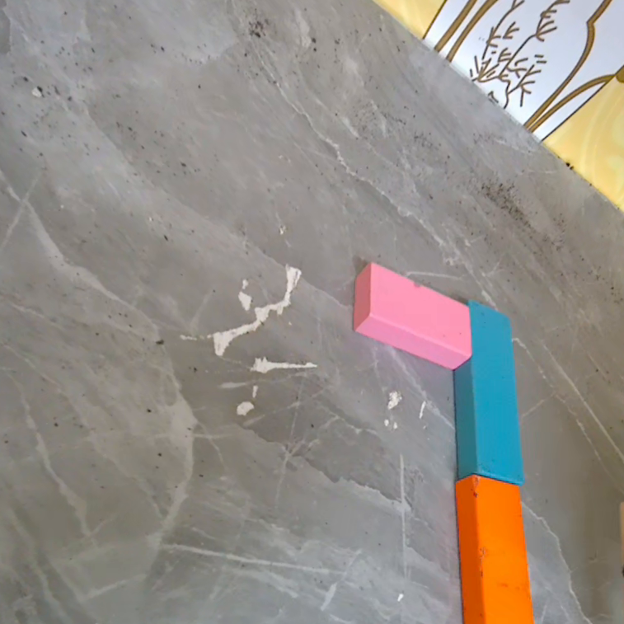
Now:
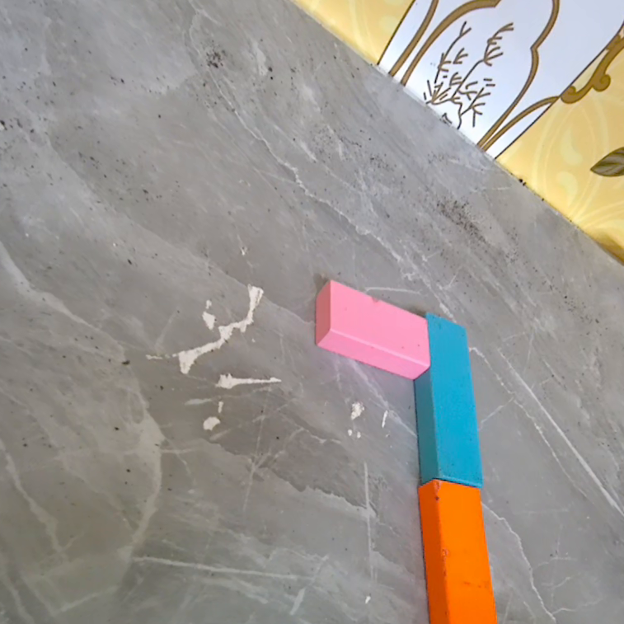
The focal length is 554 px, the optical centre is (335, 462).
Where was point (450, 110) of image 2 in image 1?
[497, 88]
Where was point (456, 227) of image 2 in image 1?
[500, 211]
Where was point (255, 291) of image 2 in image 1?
[292, 272]
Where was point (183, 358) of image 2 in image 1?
[218, 339]
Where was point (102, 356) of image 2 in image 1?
[136, 335]
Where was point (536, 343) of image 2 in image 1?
[580, 335]
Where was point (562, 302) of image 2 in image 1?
[609, 294]
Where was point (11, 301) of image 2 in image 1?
[44, 275]
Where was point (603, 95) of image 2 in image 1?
out of view
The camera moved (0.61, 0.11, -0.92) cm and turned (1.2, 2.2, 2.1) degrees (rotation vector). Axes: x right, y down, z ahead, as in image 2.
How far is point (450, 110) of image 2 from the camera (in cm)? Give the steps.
Same point in image 1: (497, 88)
Lens distortion: small, but non-square pixels can throw off triangulation
Estimated depth: about 43.5 cm
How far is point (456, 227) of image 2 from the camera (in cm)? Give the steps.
Same point in image 1: (500, 211)
Lens distortion: small, but non-square pixels can throw off triangulation
Estimated depth: about 36.6 cm
